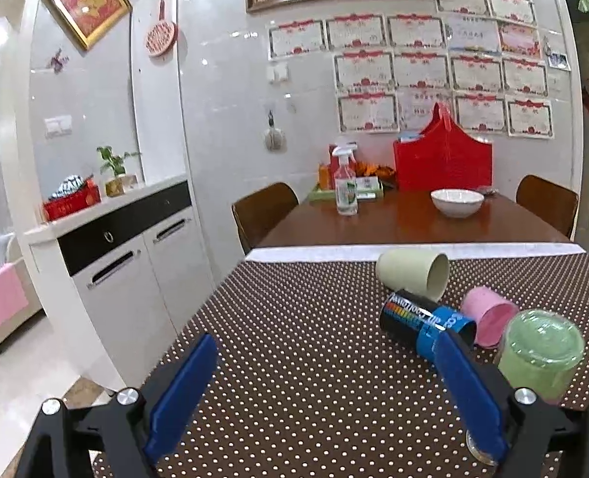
The distance between the lens and pixel <416, 76> is 115.3 cm.
The distance between the lens and pixel <499, 139> is 113.7 cm.
The range from the camera to pixel <477, 265> is 51.1 cm.
From where the picture was taken, pixel <404, 318> is about 32.6 cm away.
In this image, pixel <165, 139> is behind pixel <533, 45> by roughly 65.9 cm.
